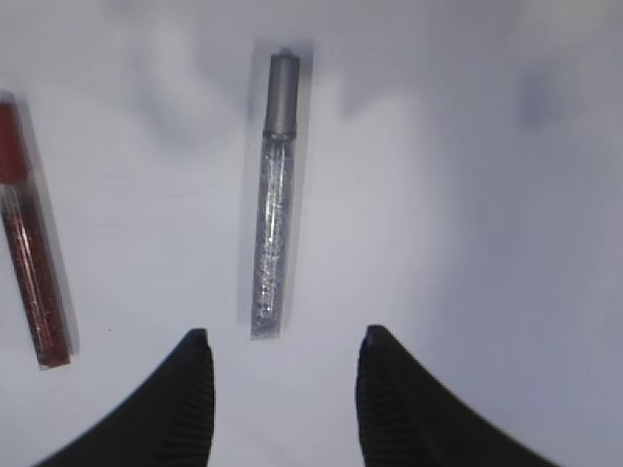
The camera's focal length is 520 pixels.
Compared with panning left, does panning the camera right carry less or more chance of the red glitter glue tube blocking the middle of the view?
less
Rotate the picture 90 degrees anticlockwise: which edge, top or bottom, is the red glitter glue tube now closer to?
bottom
